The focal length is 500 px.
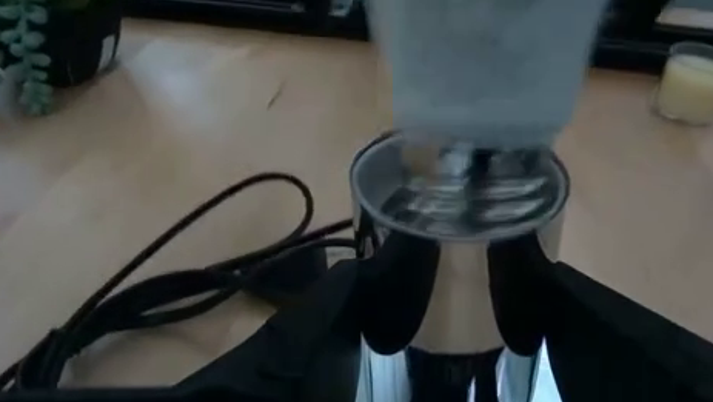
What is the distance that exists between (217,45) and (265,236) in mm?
238

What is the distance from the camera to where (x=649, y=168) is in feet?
0.996

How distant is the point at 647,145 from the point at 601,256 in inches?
4.89

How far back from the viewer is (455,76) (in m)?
0.075

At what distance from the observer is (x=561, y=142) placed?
32.6cm

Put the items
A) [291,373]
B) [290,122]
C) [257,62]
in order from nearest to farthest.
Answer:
1. [291,373]
2. [290,122]
3. [257,62]

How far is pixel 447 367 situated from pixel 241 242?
178 millimetres

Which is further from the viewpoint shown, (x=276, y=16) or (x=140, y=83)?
(x=276, y=16)

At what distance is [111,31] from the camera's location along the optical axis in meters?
0.373

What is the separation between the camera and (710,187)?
0.288 m

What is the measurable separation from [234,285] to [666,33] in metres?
0.423

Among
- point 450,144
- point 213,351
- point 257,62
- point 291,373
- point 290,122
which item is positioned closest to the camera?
point 291,373

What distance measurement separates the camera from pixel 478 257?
0.083 meters

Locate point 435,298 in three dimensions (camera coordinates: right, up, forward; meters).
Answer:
(0.014, -0.017, 0.089)

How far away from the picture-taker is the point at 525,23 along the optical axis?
2.67 inches

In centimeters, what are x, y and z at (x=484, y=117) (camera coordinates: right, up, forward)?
(2.1, 1.3, 7.9)

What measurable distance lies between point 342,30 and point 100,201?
0.818ft

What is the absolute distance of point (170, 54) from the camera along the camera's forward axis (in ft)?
1.373

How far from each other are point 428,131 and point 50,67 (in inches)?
13.39

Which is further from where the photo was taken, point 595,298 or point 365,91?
point 365,91

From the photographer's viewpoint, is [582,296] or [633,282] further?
[633,282]

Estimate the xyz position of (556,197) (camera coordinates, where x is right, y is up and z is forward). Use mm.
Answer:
(36, 1, 86)

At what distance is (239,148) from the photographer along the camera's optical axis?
31.9 centimetres
